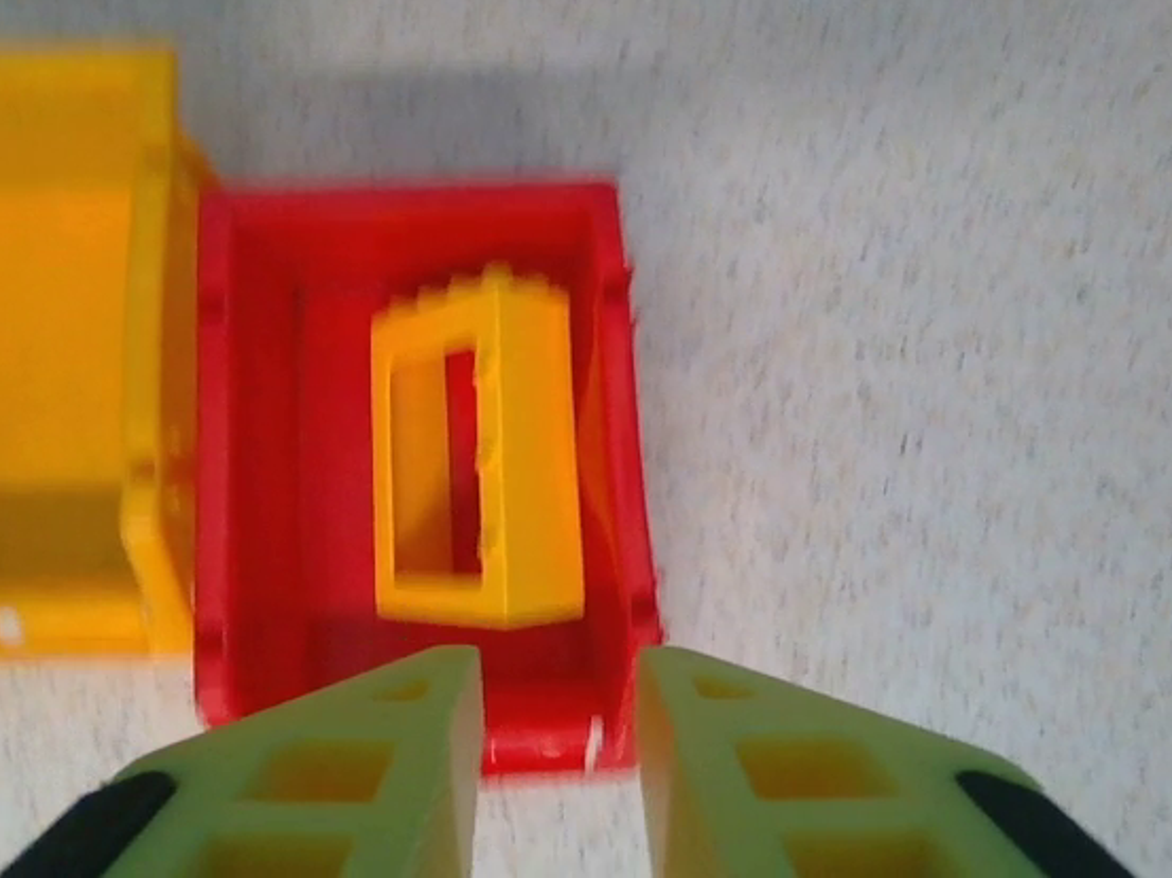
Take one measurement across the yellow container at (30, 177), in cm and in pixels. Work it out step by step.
Physical size ≈ 17.4 cm
Opposite edges: (36, 51), (36, 652)
Apparent size = 652 - 51 = 601 px
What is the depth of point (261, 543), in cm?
24.4
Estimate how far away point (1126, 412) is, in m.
0.33
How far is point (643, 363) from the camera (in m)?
0.32
